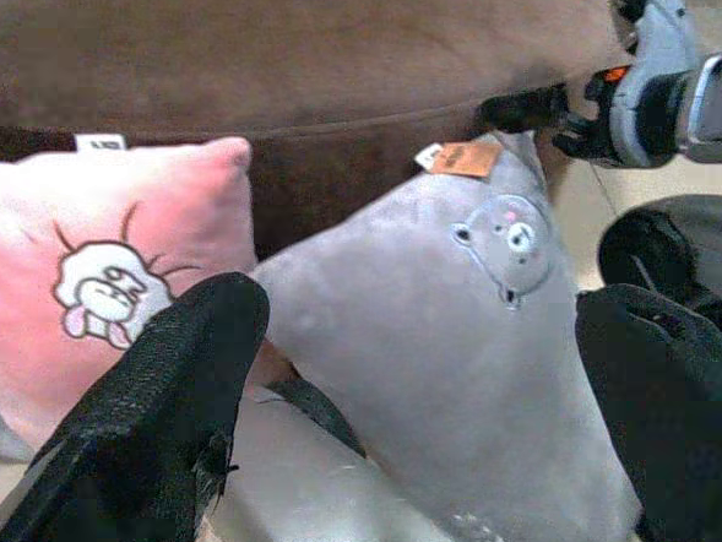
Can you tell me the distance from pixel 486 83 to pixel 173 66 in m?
0.234

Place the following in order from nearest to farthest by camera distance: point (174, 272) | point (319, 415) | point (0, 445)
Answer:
point (319, 415), point (174, 272), point (0, 445)

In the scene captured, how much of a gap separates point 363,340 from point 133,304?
15.7cm

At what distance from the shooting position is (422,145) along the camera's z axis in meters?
0.401

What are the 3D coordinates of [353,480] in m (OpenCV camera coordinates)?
(-0.003, 0.087, 0.207)

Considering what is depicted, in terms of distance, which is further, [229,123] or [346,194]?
[346,194]

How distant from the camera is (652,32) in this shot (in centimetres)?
29.5

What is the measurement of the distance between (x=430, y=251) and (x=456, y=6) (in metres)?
0.207

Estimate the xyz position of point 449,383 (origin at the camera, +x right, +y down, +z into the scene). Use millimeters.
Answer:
(63, 80, 355)

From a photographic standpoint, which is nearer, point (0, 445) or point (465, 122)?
point (465, 122)

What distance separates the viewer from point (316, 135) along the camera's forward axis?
376mm

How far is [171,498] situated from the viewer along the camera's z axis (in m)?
0.065

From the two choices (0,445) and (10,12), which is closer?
(10,12)

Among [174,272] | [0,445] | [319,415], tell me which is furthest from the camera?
[0,445]

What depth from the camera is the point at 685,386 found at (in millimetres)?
68

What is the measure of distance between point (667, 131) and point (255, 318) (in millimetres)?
297

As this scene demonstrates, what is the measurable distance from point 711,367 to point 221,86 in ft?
1.180

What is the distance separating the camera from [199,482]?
71 millimetres

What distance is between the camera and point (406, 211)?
36.3 centimetres

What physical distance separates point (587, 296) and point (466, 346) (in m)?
0.265

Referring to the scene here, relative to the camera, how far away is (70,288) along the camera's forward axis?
0.325 metres

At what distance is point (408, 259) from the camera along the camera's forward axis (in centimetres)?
35.0

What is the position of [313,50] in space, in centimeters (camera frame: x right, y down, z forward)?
(-3.5, -16.1, 36.2)
